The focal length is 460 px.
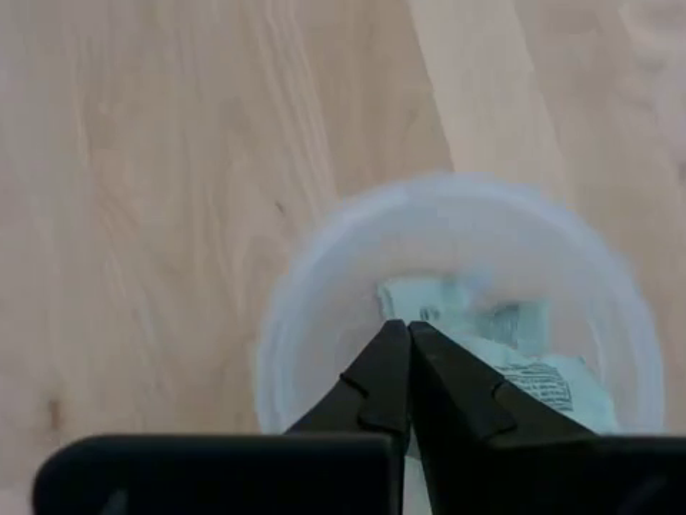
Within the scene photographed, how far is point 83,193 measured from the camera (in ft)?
0.612

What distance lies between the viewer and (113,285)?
0.180m

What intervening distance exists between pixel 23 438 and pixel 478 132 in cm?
21.0

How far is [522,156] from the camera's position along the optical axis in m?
0.194

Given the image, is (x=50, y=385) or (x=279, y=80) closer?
(x=50, y=385)

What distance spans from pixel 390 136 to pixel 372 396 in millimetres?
146

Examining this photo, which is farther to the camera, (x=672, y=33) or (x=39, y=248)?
(x=672, y=33)

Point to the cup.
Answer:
(450, 309)

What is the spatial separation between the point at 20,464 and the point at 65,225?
0.287ft

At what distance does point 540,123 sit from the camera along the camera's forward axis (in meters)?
0.197

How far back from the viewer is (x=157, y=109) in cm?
19.4

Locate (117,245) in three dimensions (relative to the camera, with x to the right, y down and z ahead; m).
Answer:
(-0.087, -0.005, 0.183)

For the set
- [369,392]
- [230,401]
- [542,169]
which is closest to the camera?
[369,392]

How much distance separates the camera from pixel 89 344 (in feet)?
0.575

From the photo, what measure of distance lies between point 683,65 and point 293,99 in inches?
7.02

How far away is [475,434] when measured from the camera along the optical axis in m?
0.060

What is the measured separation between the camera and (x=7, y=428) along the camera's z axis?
169 mm

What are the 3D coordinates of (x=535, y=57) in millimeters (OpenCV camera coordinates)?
(86, -89, 204)
